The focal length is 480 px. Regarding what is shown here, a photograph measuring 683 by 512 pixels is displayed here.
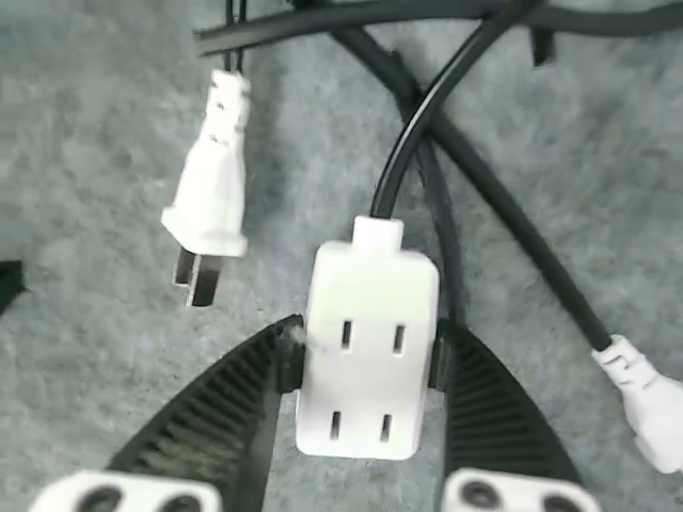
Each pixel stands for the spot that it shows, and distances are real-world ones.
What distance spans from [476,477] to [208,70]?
0.385ft

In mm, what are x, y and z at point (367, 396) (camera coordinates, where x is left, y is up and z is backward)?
(-7, -36, -119)

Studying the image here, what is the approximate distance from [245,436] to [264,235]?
0.219ft

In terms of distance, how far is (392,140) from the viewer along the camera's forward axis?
13.6 cm

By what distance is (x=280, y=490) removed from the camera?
16.4 cm

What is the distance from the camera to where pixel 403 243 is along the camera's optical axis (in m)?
0.14

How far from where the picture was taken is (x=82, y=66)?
0.434 feet

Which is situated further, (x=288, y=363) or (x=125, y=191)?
(x=125, y=191)

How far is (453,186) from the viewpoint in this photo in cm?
13.5

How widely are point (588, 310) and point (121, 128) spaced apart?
0.14m

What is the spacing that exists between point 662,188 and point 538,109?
42mm

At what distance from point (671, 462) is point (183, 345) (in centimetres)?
14.8

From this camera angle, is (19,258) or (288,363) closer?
(288,363)

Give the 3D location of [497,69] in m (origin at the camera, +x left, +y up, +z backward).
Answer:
(-0.042, 0.047, -0.127)

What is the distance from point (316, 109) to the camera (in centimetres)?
13.5

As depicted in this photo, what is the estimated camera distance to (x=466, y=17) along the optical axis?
4.68 inches

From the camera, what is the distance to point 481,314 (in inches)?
5.72

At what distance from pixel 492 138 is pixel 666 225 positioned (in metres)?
0.06

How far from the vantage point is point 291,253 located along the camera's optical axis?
0.473ft

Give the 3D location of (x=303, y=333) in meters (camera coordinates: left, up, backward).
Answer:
(0.008, -0.020, -0.120)

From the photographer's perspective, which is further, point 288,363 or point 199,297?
point 199,297
